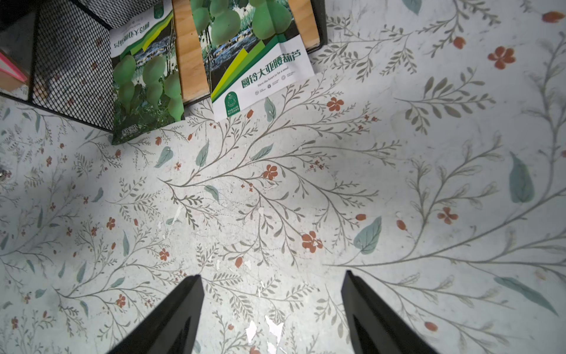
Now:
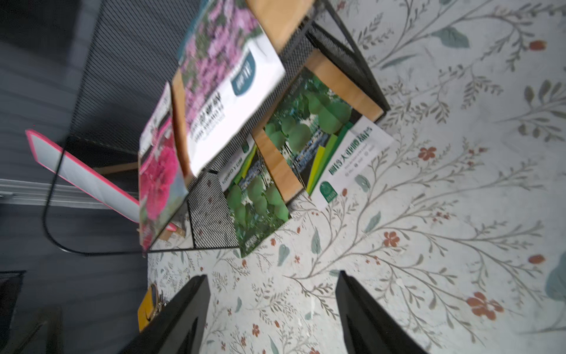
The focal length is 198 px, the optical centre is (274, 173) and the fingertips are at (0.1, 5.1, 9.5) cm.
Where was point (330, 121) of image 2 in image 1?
[264, 23]
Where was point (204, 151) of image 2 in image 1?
out of view
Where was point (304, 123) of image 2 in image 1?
[237, 11]
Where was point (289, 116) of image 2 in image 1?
out of view
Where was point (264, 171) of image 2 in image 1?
[172, 52]
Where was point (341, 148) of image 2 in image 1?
[263, 61]
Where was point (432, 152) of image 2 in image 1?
[339, 104]
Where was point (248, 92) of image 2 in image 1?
out of view
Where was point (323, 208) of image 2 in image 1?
[222, 122]
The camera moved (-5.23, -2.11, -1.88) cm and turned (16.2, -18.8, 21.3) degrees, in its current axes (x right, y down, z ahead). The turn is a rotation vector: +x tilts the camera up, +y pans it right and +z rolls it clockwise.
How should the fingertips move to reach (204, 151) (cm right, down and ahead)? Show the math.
Same point in image 1: out of view, so can't triangulate
Depth ≈ 16.7 cm
Right of the camera ≈ -5.9 cm
Down from the camera ≈ -1.7 cm
From the fingertips = (right, down, depth) - fingertips = (-5.9, -1.7, 16.7) - (0.1, 5.1, 9.5) = (-6.0, -6.8, 7.2) cm
If I closed now, would that point be between the fingertips? no
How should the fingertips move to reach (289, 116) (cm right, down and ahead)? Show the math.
Same point in image 1: out of view, so can't triangulate
Depth ≈ 31.6 cm
Right of the camera ≈ 2.5 cm
Down from the camera ≈ -8.5 cm
From the fingertips = (right, down, depth) - fingertips = (2.5, -8.5, 31.6) - (0.1, 5.1, 9.5) = (2.4, -13.6, 22.1) cm
If I closed now, would that point be between the fingertips? no
